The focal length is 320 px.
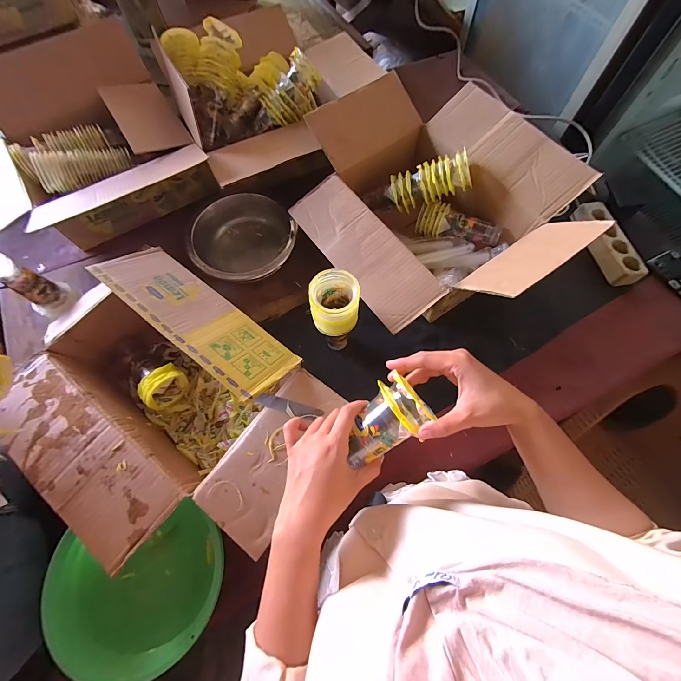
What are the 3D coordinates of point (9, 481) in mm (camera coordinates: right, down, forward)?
(-541, 230, 519)

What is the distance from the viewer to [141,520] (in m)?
0.41

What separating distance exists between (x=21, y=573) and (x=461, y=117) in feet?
3.52

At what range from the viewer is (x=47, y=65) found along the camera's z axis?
683 millimetres

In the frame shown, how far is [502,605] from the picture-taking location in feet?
0.65

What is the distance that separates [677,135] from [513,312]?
2.431 feet

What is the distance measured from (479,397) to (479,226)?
47.5cm

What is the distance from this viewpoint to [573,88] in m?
0.84

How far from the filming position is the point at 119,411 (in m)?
0.49

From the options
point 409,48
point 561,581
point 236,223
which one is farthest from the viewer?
point 409,48

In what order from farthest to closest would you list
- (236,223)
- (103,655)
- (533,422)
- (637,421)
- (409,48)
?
(409,48) > (637,421) > (236,223) > (103,655) > (533,422)

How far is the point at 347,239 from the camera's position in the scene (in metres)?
0.59

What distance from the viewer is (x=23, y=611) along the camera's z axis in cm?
45.5

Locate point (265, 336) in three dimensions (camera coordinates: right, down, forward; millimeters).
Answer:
(-118, -7, 501)

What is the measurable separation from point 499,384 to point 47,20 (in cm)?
117.3

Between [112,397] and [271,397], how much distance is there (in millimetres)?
279

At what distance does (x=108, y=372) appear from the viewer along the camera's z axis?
1.896 ft

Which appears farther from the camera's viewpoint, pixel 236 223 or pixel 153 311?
pixel 236 223

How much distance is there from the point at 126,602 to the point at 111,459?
0.20m

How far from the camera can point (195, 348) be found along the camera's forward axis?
0.44 metres

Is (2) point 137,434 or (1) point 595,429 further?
(1) point 595,429

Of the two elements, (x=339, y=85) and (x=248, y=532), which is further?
(x=339, y=85)

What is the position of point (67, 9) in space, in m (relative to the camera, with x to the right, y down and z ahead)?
(-0.618, -0.748, 0.720)
